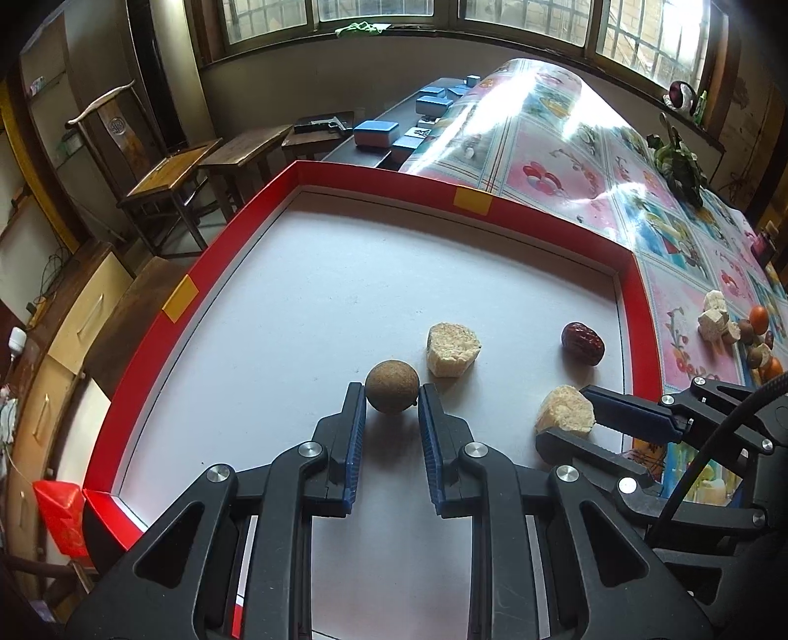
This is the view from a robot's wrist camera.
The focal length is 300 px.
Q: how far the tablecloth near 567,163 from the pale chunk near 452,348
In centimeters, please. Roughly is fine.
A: 28
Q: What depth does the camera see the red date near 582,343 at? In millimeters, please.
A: 137
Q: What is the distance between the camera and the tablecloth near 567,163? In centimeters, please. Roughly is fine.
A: 26
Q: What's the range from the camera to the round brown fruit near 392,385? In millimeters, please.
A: 112
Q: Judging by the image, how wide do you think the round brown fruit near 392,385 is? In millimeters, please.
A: 21
